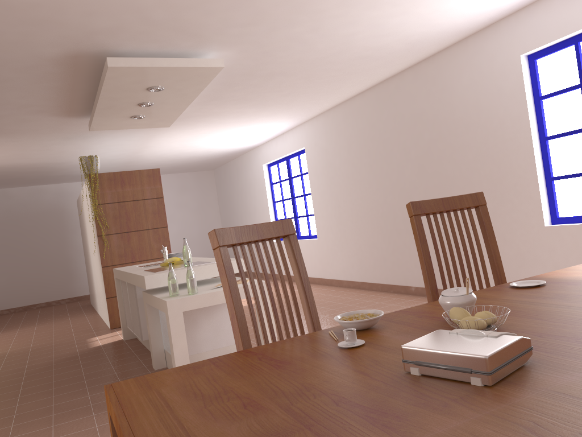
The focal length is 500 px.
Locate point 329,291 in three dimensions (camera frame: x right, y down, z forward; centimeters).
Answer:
(53, 101, 700)

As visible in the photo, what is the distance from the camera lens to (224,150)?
30.4ft

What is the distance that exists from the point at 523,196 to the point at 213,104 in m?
3.42

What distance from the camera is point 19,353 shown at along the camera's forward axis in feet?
18.6

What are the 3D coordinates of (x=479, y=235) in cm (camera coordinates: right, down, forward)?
(181, 16, 483)

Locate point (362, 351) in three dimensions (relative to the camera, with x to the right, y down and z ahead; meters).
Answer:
(0.16, 0.30, 1.14)

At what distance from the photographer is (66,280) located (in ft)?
34.5

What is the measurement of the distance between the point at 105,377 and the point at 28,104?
2669mm

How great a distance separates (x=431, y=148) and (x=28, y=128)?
4475 mm

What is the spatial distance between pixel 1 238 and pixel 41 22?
27.1 ft

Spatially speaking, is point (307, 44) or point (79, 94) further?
point (79, 94)

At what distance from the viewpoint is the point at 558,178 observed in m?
4.11

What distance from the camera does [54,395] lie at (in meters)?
3.79

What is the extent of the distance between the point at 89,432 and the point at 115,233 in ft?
12.8

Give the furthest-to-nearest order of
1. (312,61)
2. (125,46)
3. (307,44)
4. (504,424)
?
1. (312,61)
2. (307,44)
3. (125,46)
4. (504,424)

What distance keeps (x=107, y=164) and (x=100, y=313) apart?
9.15 ft

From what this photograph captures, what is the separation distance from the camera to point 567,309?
125cm

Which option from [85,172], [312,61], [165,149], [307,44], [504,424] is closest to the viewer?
[504,424]

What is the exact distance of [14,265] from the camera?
1014 cm

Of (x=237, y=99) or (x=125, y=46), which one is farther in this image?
(x=237, y=99)

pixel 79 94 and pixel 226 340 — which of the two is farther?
pixel 79 94

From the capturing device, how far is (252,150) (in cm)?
971

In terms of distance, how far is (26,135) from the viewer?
602cm
